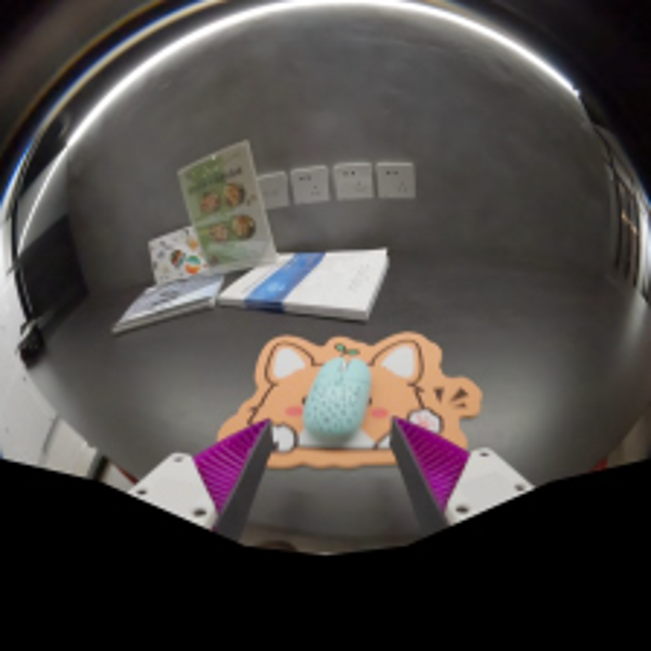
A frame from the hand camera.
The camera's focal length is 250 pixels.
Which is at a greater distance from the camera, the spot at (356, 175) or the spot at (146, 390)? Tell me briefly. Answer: The spot at (356, 175).
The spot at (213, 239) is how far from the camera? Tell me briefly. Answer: Depth: 580 millimetres.
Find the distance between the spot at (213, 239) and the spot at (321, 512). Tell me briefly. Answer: Somewhere around 625 millimetres.
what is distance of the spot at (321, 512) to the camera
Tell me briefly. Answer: Somewhere near 166 millimetres.
